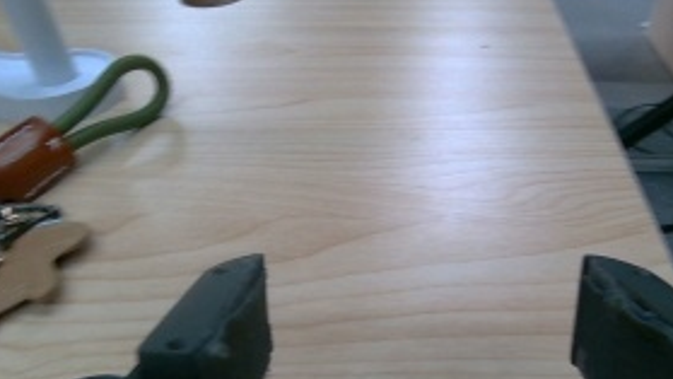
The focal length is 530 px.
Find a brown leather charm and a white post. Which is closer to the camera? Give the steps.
Brown leather charm: pixel (27, 160), depth ~ 20.9 cm
White post: pixel (30, 15), depth ~ 24.4 cm
Comparison: 20.9 < 24.4
Closer to the camera: brown leather charm
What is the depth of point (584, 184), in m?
0.216
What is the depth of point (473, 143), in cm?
23.9
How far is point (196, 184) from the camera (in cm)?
22.1
